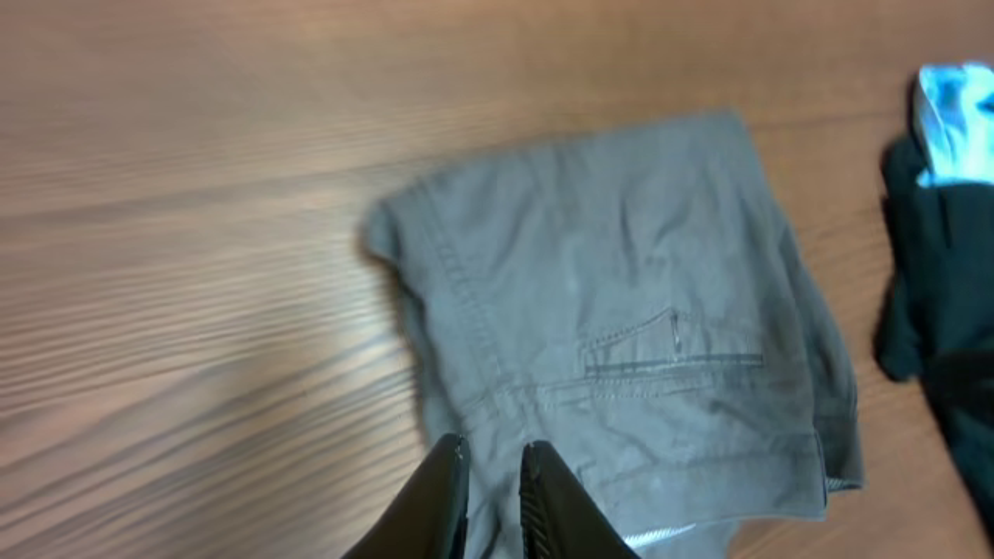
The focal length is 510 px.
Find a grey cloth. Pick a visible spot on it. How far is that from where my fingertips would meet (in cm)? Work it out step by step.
Where the fingertips would meet: pixel (493, 459), depth ≈ 9.5 cm
Grey cloth: pixel (623, 331), depth ≈ 26.9 cm
Forward = object depth − fingertip depth = 26.9 − 9.5 = 17.4 cm
Right of the fingertips ≈ 6.7 cm
Down from the fingertips ≈ -0.7 cm
Straight-line distance = √(forward² + right² + down²) = √(17.4² + 6.7² + (-0.7)²) = 18.7 cm
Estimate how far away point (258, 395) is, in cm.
25.7
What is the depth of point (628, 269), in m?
0.277
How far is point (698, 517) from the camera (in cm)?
28.2
